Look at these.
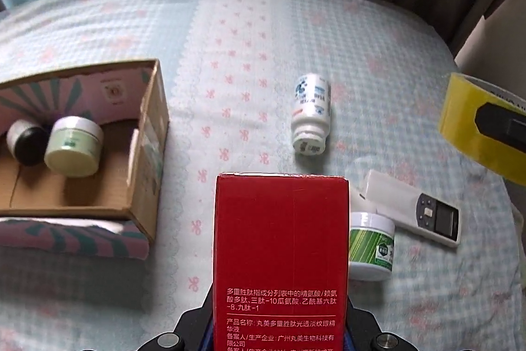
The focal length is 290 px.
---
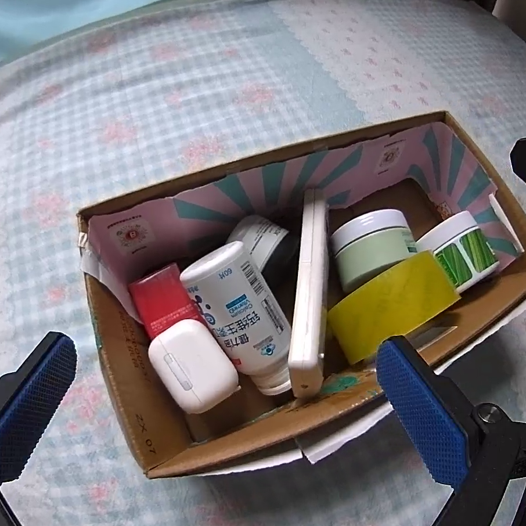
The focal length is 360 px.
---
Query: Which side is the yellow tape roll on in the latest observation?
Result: right
